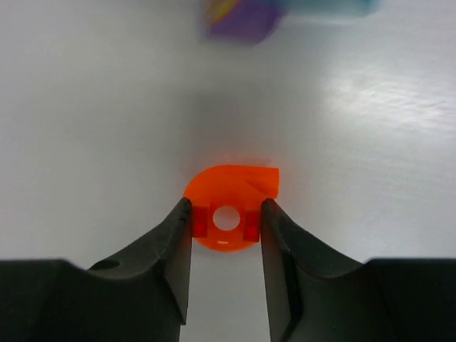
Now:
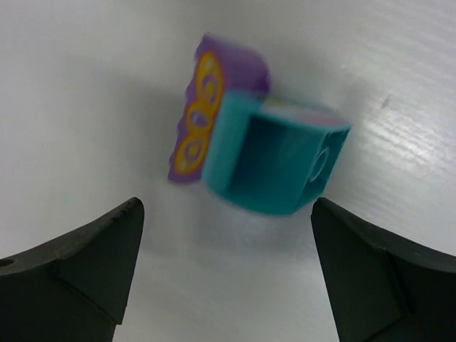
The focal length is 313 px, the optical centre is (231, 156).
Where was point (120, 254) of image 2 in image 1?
on the gripper
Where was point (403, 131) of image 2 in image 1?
[382, 106]
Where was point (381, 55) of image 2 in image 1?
[338, 45]
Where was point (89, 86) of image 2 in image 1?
[94, 149]
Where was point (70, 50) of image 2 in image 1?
[71, 124]
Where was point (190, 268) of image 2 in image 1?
[230, 288]
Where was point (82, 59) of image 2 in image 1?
[83, 129]
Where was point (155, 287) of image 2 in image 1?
[203, 315]
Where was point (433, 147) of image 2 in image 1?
[416, 112]
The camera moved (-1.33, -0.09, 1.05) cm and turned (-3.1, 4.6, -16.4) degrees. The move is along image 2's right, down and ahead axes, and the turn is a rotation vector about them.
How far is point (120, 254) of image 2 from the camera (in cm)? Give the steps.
In image 1: it moves with the camera, so can't triangulate
Depth by eye ≈ 11.6 cm
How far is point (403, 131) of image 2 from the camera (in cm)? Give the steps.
In image 1: (382, 106)
Lens distortion: small
Corrected for the turn = (382, 106) rotated by (3.1, -4.6, 16.4) degrees = (363, 131)
Parallax in x = 363 - 403 = -40 px
Pixels from centre = 363 - 231 = 132 px
Depth = (focal length * move right - pixels from centre * move ahead) / parallax = (313 * (-1.33) - 132 * 1.05) / (-40) = (-416.29 - 138.6) / (-40) = -554.89 / (-40) = 13.9 cm
